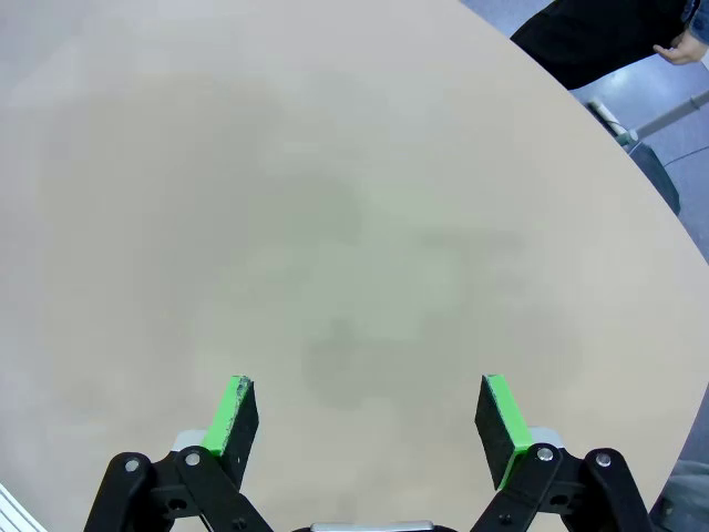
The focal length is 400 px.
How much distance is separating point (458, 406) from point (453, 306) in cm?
7.0

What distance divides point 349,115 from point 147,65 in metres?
0.165

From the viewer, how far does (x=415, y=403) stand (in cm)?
25.8

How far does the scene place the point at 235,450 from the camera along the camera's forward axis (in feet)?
0.386

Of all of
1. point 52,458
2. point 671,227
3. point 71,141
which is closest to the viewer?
point 52,458

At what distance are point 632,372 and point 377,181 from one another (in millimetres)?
280

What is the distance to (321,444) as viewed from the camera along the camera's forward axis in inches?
9.64

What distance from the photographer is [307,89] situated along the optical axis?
27.1cm

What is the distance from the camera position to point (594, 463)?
94 millimetres

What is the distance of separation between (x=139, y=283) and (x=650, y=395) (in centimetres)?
44.1

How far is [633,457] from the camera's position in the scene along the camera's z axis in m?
0.286

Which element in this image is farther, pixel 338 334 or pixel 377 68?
pixel 377 68

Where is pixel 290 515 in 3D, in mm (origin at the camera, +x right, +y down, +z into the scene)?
(-44, 164, 235)

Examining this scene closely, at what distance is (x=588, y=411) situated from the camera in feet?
0.922

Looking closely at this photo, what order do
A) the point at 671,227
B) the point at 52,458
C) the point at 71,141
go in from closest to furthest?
the point at 52,458
the point at 71,141
the point at 671,227

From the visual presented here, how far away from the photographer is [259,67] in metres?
0.267

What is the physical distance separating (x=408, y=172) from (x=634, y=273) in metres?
0.230

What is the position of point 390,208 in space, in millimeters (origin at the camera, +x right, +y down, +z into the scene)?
(24, -44, 270)

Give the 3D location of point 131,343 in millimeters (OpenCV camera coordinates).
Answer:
(-147, 45, 231)

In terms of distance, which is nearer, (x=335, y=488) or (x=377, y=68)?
(x=335, y=488)

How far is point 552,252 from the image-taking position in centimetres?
29.0

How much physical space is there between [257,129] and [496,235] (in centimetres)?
18.8
